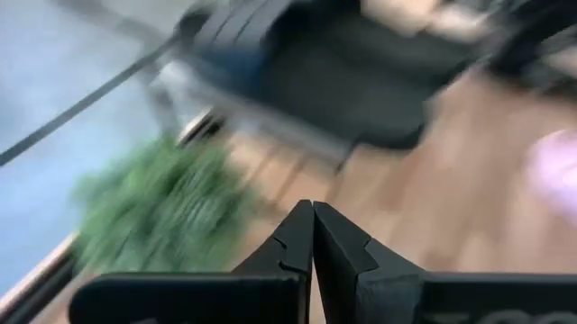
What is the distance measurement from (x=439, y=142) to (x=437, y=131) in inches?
0.93

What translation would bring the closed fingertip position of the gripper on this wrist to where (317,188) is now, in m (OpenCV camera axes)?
(0.026, 0.013, 0.279)

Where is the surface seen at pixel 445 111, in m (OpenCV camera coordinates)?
(0.262, -0.090, 0.490)

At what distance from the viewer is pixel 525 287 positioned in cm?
3.6

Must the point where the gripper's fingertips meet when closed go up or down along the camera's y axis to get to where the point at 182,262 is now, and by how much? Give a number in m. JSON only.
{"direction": "down", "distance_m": 0.058}

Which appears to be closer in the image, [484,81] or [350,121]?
[350,121]

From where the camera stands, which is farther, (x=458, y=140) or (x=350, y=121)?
(x=458, y=140)

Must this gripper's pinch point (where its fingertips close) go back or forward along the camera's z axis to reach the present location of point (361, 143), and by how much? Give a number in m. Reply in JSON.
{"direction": "forward", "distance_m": 0.115}

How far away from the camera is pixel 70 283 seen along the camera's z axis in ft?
0.99

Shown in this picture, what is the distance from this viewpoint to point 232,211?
264mm

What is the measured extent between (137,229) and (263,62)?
0.17m

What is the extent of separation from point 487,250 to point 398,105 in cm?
23.8

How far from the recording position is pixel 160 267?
0.741 feet

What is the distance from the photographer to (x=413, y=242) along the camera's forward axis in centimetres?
34.9

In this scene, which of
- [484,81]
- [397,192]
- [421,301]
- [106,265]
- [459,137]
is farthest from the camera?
[484,81]

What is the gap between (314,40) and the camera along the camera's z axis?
28.9 cm

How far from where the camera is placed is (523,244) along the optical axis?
1.162ft

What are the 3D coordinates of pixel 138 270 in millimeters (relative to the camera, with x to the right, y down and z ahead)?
(-116, 81, 220)

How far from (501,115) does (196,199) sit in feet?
1.69

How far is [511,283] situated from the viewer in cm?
3.5

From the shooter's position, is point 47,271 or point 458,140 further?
point 458,140

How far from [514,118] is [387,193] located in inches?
11.45

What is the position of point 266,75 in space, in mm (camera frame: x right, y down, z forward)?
(-21, -76, 250)

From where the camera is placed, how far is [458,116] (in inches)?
19.07

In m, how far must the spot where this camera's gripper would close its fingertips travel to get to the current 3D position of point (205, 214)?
0.15

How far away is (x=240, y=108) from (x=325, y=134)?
0.250 ft

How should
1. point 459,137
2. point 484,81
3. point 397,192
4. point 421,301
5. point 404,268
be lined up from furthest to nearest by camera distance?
1. point 484,81
2. point 459,137
3. point 397,192
4. point 404,268
5. point 421,301
